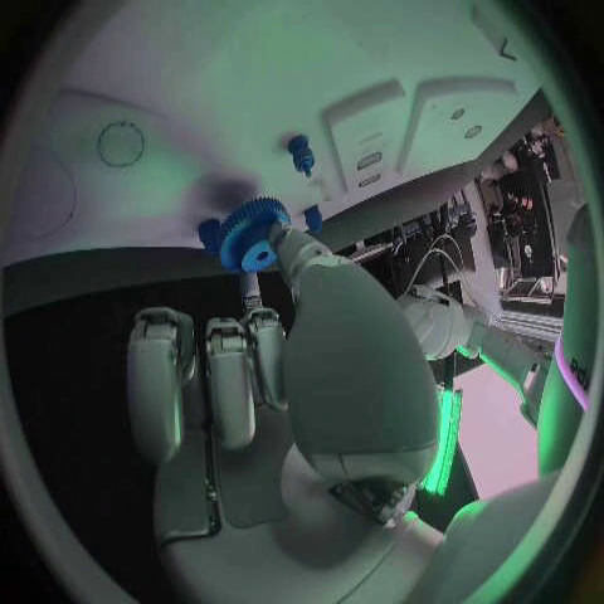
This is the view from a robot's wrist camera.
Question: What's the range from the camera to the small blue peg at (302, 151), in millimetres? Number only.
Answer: 92

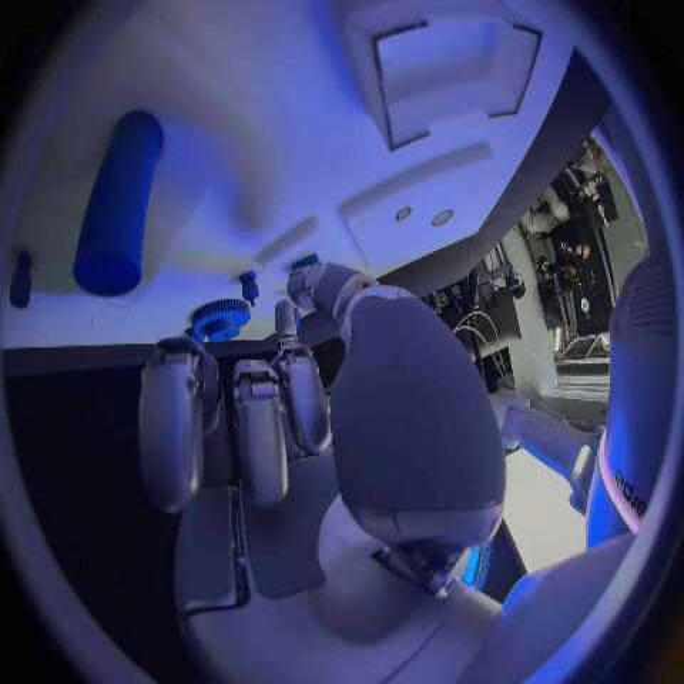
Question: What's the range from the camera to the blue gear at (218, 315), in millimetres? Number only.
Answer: 158

